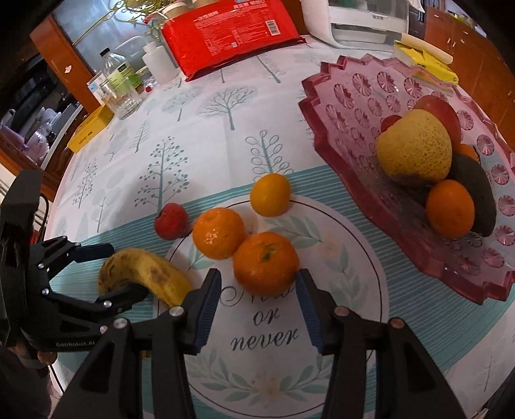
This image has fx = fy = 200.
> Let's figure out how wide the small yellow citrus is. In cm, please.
3.2 cm
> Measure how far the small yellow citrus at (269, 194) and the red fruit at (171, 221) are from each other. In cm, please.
8.6 cm
